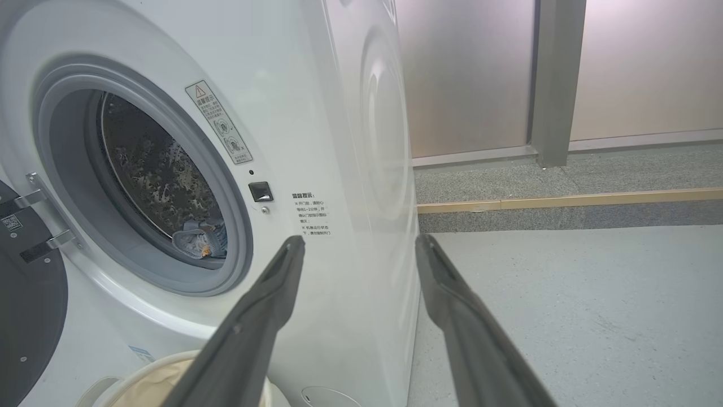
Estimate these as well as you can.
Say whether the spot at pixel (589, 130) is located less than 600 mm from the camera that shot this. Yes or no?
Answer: No.
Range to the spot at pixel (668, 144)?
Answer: About 96.6 cm from the camera.
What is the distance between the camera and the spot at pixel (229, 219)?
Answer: It's 32.7 cm away.
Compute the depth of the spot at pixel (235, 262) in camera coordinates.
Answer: Roughly 36.7 cm from the viewpoint.
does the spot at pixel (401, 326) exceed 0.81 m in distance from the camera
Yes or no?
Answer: No.
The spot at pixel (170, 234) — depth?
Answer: That's 52.0 cm.
